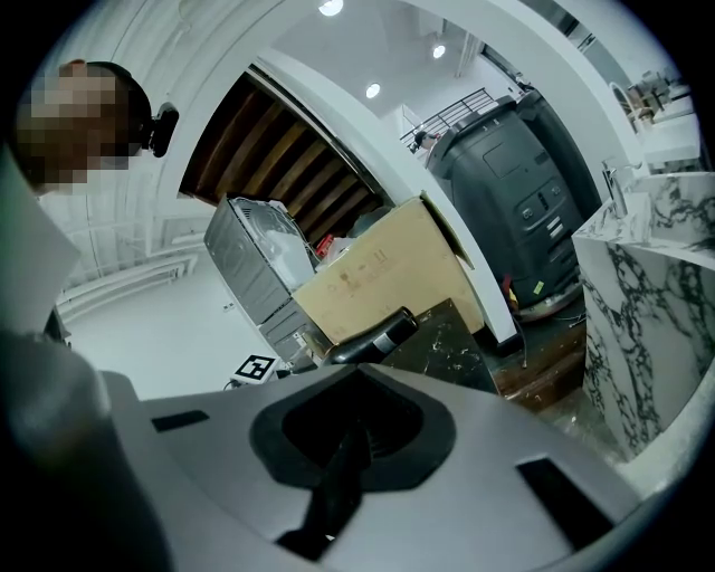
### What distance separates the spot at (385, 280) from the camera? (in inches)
Approximately 18.4 inches.

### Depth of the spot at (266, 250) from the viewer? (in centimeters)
96.3 centimeters.

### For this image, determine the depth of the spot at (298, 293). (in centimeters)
I'd say 57.0 centimeters.

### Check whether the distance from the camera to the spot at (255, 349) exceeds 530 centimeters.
no

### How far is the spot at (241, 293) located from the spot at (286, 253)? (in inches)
They're about 18.0 inches apart.

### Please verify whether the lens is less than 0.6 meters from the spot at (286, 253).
no

